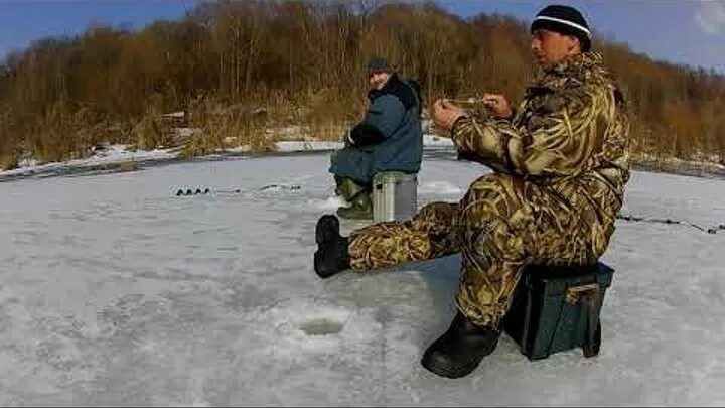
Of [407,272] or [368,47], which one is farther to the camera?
[368,47]

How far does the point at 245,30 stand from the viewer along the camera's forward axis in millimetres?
21797

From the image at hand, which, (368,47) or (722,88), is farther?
(722,88)

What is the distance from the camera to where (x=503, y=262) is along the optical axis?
249cm

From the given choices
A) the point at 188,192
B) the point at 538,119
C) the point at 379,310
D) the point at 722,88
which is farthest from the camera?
the point at 722,88

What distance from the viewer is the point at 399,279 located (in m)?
3.46

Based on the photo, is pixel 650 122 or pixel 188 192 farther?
pixel 650 122

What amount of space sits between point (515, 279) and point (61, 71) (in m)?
20.9

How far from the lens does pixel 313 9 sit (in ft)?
74.1

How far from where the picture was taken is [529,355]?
2.65 m

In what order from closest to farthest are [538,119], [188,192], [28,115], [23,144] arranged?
[538,119] < [188,192] < [23,144] < [28,115]

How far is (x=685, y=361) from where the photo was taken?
2688mm

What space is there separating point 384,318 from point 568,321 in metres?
0.70

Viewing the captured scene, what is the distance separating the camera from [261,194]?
637 centimetres

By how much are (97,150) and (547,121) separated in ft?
39.1

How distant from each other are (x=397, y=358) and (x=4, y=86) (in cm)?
2096

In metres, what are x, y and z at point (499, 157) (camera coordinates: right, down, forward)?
(0.41, -0.14, 2.38)

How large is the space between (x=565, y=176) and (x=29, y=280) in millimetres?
2420

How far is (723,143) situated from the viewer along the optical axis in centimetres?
1268

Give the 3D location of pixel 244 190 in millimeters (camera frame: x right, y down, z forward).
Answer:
(-979, -108, 6645)

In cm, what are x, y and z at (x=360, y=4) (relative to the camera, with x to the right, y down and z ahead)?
(-4, -535, 2156)

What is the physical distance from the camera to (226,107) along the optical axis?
15992 millimetres

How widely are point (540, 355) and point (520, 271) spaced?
1.01 feet
